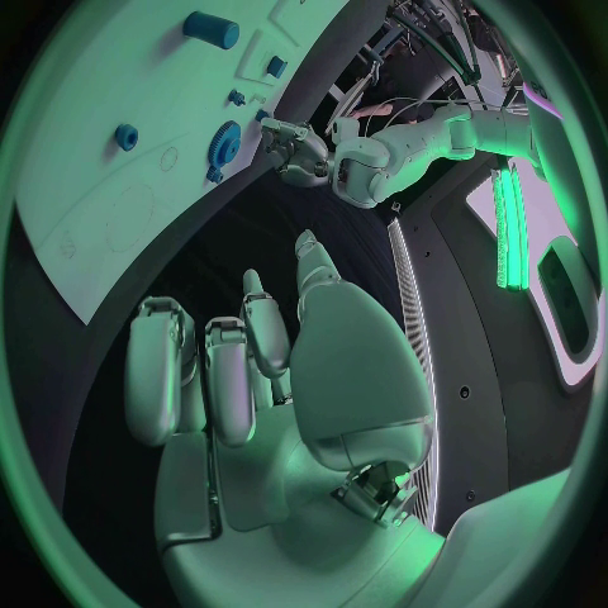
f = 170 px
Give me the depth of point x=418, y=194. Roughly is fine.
Maybe 245 centimetres.
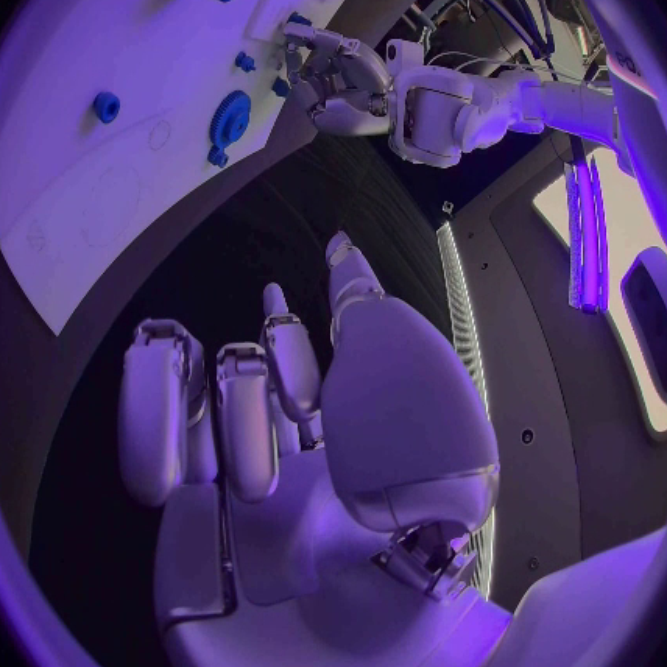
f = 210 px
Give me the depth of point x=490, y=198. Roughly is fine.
Maybe 220 centimetres.
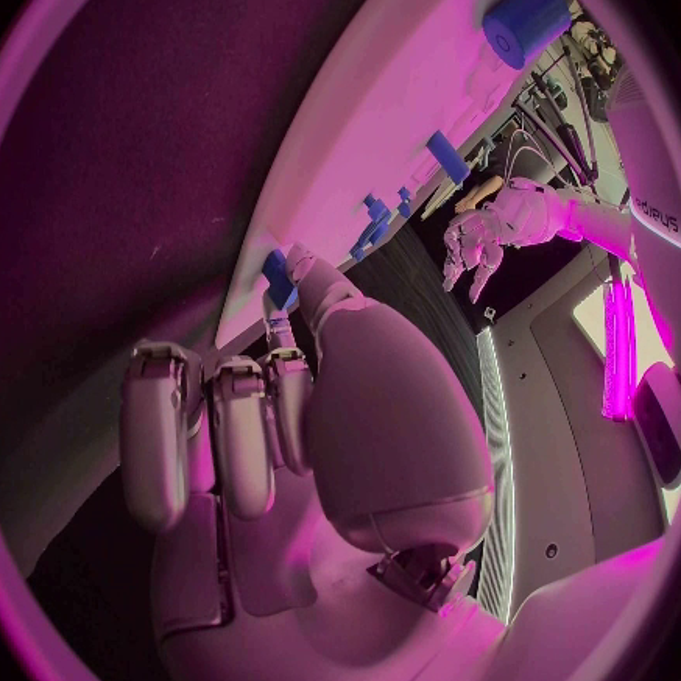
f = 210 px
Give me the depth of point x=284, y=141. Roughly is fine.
Maybe 7 centimetres.
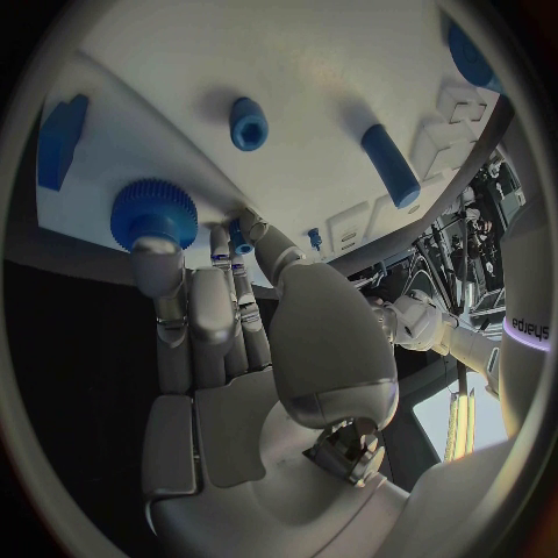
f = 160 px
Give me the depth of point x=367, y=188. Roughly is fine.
Maybe 13 centimetres.
